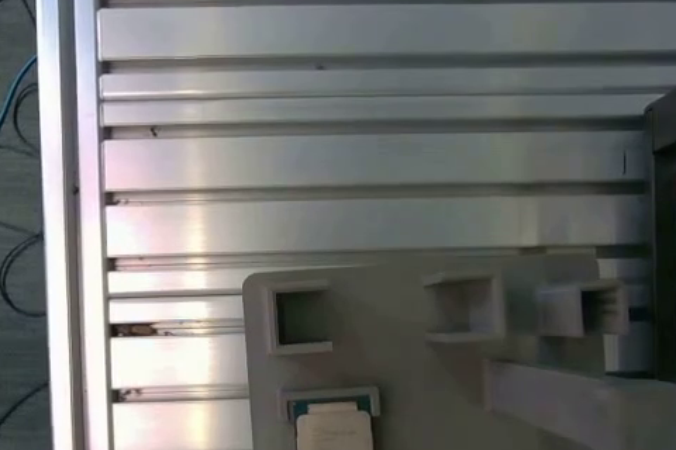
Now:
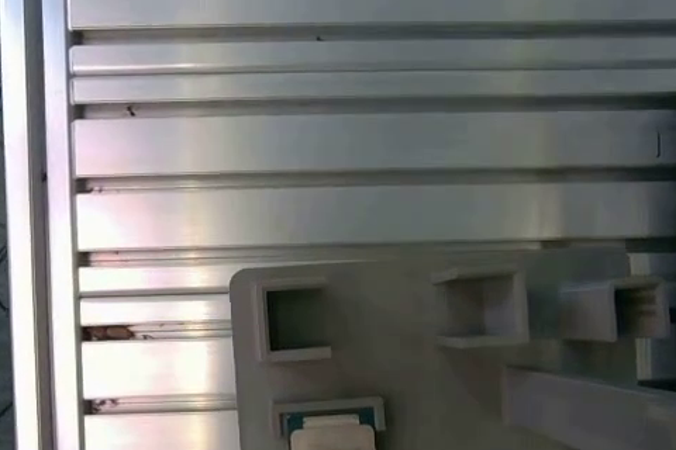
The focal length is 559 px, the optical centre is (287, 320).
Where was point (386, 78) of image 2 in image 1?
[381, 102]
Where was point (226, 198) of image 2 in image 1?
[239, 210]
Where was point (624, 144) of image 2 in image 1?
[594, 161]
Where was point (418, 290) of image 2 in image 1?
[410, 291]
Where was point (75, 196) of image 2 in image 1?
[104, 208]
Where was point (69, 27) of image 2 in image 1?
[99, 58]
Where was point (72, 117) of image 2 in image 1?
[102, 137]
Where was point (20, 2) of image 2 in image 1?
[56, 35]
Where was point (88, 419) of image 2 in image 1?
[115, 407]
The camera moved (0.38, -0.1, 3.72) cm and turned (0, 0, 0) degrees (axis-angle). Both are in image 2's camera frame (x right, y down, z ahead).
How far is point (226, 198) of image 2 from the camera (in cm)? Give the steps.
Match in image 1: (239, 210)
Lens distortion: small
With the camera's turn undone = (239, 210) rotated by (0, 0, 0) degrees = (239, 210)
Parallax in x = 239 - 226 = 13 px
Pixels from centre = 239 - 287 = -48 px
Depth = (focal length · move right - pixels from centre · move ahead) / parallax = (559 · 0.38 - (-48) · 3.72) / 13 = (212.42 - (-178.56)) / 13 = 390.98 / 13 = 30.1 cm
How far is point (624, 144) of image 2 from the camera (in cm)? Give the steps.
Match in image 1: (594, 161)
Lens distortion: small
With the camera's turn undone = (594, 161) rotated by (0, 0, 0) degrees = (594, 161)
Parallax in x = 594 - 624 = -30 px
Pixels from centre = 594 - 287 = 307 px
Depth = (focal length · move right - pixels from centre · move ahead) / parallax = (559 · 0.38 - 307 · 3.72) / (-30) = (212.42 - 1142.04) / (-30) = -929.62 / (-30) = 31.0 cm
